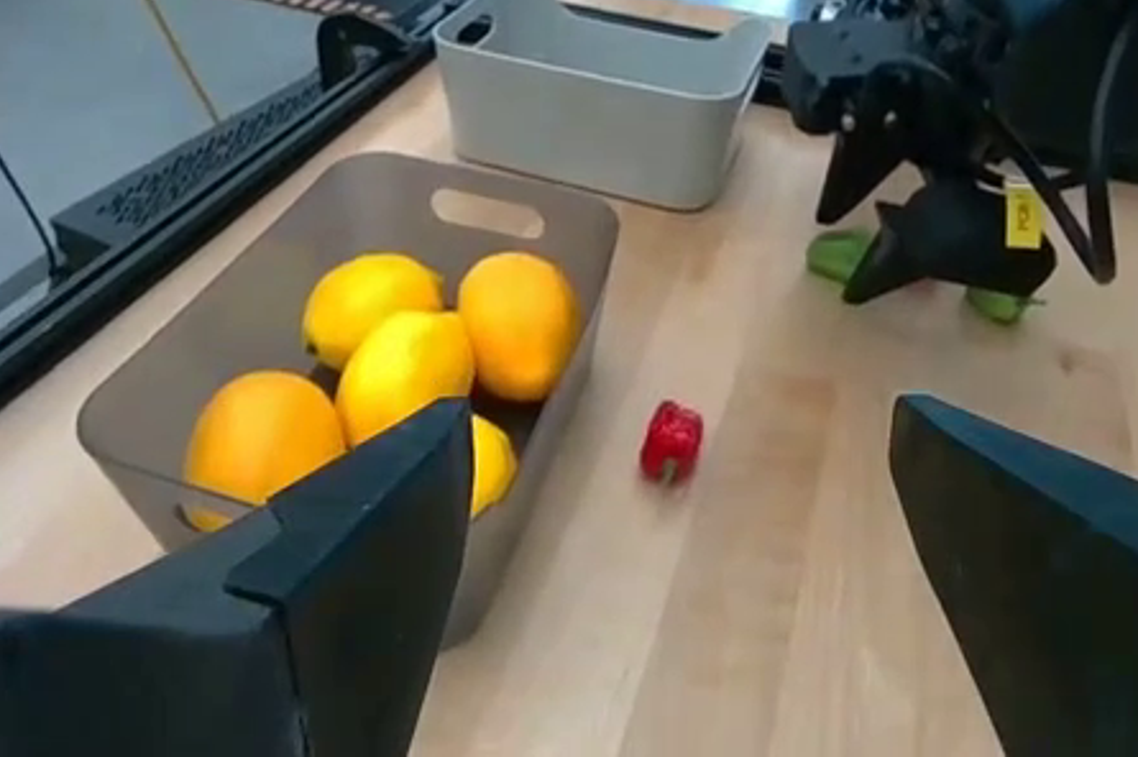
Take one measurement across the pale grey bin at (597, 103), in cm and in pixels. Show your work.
Actual size ≈ 18.1 cm
Edge pixels: (438, 58), (737, 117)
Apparent size = √((737 − 438)² + (117 − 58)²) = 305 px
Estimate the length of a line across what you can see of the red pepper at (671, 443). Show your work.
Actual size ≈ 3.4 cm
Edge pixels: (660, 484), (682, 408)
Apparent size = √((682 − 660)² + (484 − 408)²) = 79 px
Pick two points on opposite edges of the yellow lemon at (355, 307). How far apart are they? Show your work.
Actual size ≈ 6.0 cm
Edge pixels: (306, 338), (424, 266)
Apparent size = √((424 − 306)² + (338 − 266)²) = 138 px
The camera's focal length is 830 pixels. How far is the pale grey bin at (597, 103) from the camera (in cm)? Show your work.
Distance from the camera = focal length × actual size / apparent size = 830 × 18.1 / 305 = 49.3 cm
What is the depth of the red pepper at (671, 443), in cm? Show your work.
Distance from the camera = focal length × actual size / apparent size = 830 × 3.4 / 79 = 35.7 cm
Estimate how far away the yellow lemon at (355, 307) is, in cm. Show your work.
Distance from the camera = focal length × actual size / apparent size = 830 × 6.0 / 138 = 36.1 cm
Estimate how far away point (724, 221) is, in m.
0.513
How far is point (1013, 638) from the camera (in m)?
0.080
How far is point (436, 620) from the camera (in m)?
0.091
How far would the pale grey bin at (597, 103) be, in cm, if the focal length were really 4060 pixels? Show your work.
Distance from the camera = focal length × actual size / apparent size = 4060 × 18.1 / 305 = 240.9 cm
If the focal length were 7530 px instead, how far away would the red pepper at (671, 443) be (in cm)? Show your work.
Distance from the camera = focal length × actual size / apparent size = 7530 × 3.4 / 79 = 324.1 cm
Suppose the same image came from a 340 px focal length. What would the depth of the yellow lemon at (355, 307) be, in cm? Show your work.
Distance from the camera = focal length × actual size / apparent size = 340 × 6.0 / 138 = 14.8 cm
